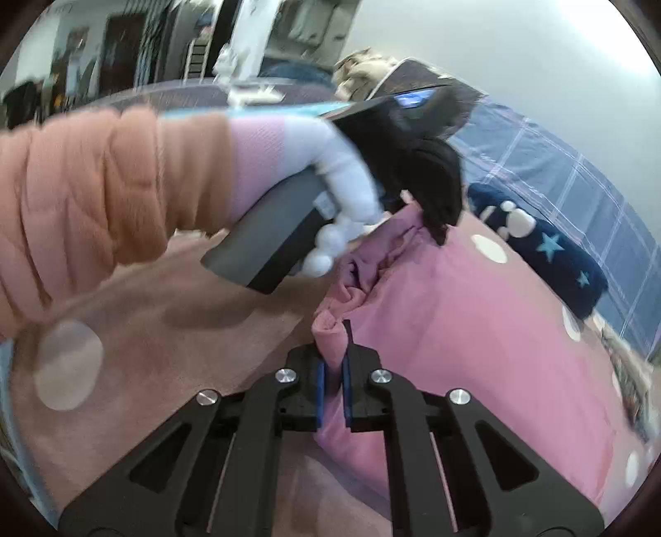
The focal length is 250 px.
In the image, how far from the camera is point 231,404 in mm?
69

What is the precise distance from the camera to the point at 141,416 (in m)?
0.082

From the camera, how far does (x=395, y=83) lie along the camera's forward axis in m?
1.009

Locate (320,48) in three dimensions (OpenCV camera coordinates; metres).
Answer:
(-0.142, -3.077, 2.700)

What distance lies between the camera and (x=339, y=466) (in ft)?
0.311

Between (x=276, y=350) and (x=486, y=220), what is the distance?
0.503 metres

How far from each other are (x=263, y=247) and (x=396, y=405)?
0.269 ft

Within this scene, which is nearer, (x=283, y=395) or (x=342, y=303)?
(x=283, y=395)

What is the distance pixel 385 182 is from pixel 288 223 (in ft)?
0.231

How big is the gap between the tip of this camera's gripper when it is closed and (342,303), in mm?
23

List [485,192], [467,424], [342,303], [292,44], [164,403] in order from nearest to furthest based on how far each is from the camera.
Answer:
[467,424] → [164,403] → [342,303] → [485,192] → [292,44]

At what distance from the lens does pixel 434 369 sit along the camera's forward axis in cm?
14.6

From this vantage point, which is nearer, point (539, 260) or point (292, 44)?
point (539, 260)

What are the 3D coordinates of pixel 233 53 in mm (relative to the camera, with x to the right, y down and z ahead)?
(-1103, -2374, 2000)

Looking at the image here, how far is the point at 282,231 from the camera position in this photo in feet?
0.370

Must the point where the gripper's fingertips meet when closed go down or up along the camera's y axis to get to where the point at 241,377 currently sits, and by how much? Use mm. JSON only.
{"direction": "down", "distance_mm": 25}

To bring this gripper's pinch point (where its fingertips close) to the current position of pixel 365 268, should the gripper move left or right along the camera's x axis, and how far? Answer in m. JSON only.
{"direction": "right", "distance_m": 0.022}

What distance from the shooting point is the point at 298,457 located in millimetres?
95

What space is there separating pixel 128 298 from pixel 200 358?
0.070 m

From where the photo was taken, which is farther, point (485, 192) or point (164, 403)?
point (485, 192)

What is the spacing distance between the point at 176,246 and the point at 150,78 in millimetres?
5787

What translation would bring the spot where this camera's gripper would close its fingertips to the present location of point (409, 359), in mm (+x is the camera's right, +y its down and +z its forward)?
(49, 25, 18)

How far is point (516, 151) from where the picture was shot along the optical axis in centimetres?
78.0

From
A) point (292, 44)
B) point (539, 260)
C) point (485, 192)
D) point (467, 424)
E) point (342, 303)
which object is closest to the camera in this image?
point (467, 424)

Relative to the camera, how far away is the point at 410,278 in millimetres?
196

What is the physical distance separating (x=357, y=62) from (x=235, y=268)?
1468mm

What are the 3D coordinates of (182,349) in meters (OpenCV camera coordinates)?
(-0.083, 0.049, 0.119)
